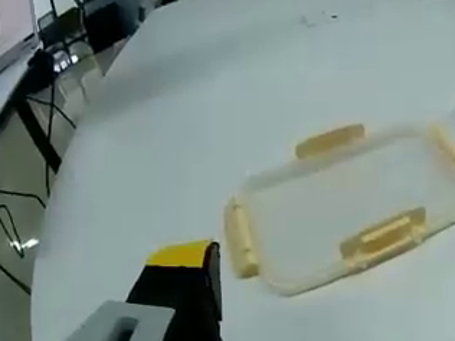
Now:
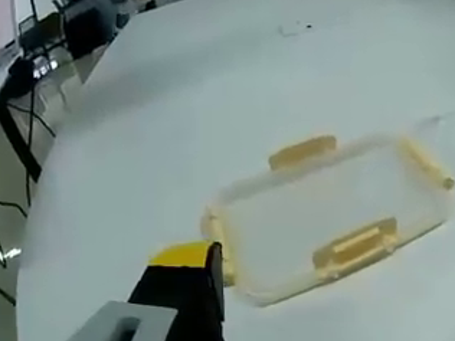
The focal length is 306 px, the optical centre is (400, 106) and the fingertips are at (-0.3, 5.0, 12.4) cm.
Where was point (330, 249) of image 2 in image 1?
[358, 239]
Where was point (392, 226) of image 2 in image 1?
[421, 216]
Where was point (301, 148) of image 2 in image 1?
[328, 138]
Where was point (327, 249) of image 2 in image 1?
[355, 239]
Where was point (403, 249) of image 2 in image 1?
[432, 240]
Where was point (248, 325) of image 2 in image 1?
[267, 316]
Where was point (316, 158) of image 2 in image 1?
[343, 148]
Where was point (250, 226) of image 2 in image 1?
[274, 217]
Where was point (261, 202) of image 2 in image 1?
[286, 191]
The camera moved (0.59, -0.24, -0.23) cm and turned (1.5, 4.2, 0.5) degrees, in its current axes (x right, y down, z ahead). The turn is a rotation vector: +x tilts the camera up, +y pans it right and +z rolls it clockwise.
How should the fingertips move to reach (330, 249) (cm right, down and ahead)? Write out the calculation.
In image 1: (358, 239)
Lens distortion: too large to triangulate
Estimated depth ≈ 16.8 cm
Right of the camera ≈ -4.3 cm
Down from the camera ≈ 8.7 cm
Offset = (right, down, depth) - fingertips = (-4.3, 8.7, 16.8) - (-0.3, 5.0, 12.4) = (-4.0, 3.7, 4.4) cm
Is that point where the fingertips would close? no
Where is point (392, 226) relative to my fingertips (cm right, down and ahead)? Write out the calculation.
In image 1: (421, 216)
Lens distortion: small
Corrected for the turn = (421, 216) rotated by (-1.5, -4.2, -0.5) degrees = (400, 225)
Disparity in x = 400 - 392 = 8 px, too small to triangulate
Estimated depth ≈ 18.8 cm
Right of the camera ≈ -0.6 cm
Down from the camera ≈ 7.8 cm
Offset = (right, down, depth) - fingertips = (-0.6, 7.8, 18.8) - (-0.3, 5.0, 12.4) = (-0.3, 2.8, 6.4) cm
Is that point where the fingertips would close? no
